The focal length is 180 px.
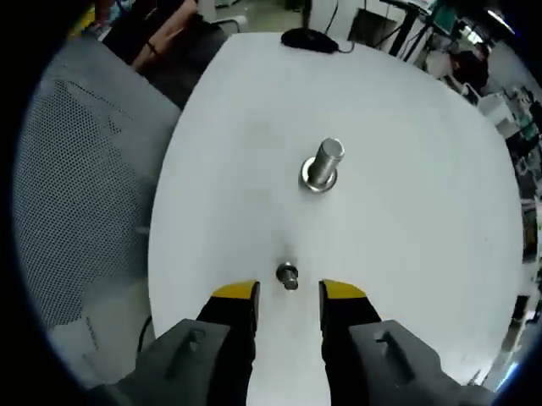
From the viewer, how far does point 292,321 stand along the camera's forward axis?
6.06 inches

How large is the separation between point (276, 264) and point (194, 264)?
87 millimetres

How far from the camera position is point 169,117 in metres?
0.200

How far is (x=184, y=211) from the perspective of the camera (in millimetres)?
177

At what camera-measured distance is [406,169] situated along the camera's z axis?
195 millimetres

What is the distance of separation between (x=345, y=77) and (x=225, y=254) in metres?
0.312

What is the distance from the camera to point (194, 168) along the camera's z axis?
0.619 ft

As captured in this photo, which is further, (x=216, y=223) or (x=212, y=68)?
(x=212, y=68)

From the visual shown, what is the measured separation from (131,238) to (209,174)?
0.449 ft

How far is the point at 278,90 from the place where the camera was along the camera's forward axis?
0.709 ft

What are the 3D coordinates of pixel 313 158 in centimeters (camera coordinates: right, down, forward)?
(3.3, -4.5, 17.6)

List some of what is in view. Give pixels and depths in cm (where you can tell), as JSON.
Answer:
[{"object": "upright stud", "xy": [323, 163], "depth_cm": 13.3}, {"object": "mouse", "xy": [308, 38]}, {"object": "table", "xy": [423, 203], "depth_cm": 18.6}, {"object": "small washer", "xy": [287, 275], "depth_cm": 14.6}, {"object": "mesh chair", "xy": [76, 194]}]

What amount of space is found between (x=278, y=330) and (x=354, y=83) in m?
0.357

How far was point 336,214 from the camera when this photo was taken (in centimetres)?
18.0

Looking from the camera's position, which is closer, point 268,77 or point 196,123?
point 196,123

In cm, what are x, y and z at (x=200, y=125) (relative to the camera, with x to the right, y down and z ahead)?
(-10.6, -10.2, 20.2)

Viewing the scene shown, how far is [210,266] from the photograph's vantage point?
0.165 m

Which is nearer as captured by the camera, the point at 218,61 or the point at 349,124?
the point at 349,124
